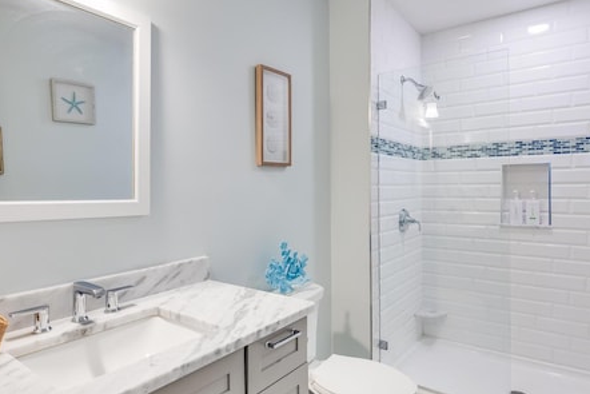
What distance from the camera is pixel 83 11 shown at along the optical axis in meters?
1.27

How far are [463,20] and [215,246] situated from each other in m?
2.40

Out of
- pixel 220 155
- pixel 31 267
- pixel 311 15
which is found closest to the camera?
pixel 31 267

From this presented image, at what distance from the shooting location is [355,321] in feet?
7.98

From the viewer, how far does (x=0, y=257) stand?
3.65ft

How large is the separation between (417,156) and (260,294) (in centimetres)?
176

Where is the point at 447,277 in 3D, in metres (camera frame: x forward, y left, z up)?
(2.78, -1.05, -0.55)

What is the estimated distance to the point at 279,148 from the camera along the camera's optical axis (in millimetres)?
2039

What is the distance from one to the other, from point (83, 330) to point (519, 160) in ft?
8.95

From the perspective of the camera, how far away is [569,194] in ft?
8.55

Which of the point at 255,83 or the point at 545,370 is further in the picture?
the point at 545,370

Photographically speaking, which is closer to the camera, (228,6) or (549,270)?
(228,6)

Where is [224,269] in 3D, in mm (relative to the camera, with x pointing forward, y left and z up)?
(1768, 305, -313)

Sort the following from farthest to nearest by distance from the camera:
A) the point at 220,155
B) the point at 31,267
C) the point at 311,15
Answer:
the point at 311,15 → the point at 220,155 → the point at 31,267

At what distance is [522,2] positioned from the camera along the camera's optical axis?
255 cm

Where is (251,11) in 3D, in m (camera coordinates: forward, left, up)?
(1.90, 0.21, 0.88)

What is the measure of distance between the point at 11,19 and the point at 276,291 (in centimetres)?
138

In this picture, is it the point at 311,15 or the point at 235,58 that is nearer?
the point at 235,58

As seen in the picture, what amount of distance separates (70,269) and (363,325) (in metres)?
1.69

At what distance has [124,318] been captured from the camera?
1.25 metres

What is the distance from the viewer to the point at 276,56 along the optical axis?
2051 millimetres

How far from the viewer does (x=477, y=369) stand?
8.27 feet

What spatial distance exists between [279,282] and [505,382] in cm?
155
